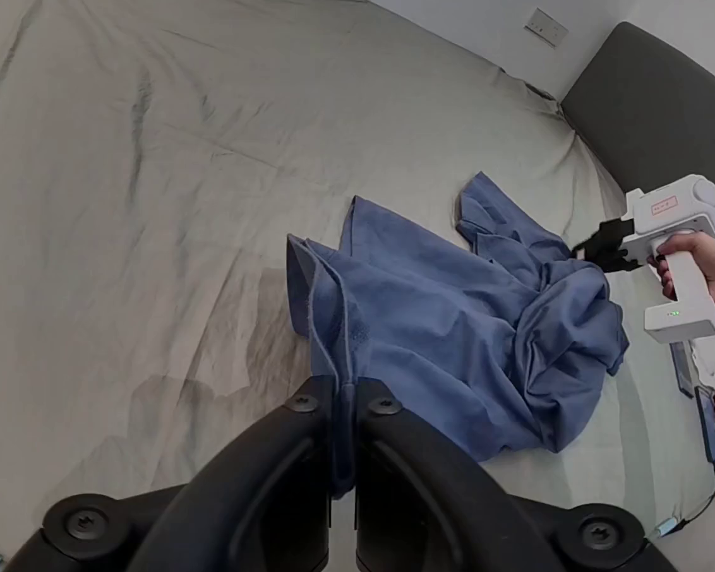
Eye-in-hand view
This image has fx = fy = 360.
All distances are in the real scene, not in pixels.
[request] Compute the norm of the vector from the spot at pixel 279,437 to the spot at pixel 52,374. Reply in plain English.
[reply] My estimate is 7.3 inches.
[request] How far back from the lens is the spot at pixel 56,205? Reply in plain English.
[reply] Depth: 8.3 inches.
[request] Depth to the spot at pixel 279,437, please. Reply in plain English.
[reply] Somewhere near 3.1 inches.
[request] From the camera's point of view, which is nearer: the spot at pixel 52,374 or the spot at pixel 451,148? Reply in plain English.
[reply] The spot at pixel 52,374 is nearer.
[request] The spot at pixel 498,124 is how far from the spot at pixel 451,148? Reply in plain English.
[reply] roughly 11.3 inches
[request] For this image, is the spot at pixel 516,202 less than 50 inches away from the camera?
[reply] Yes
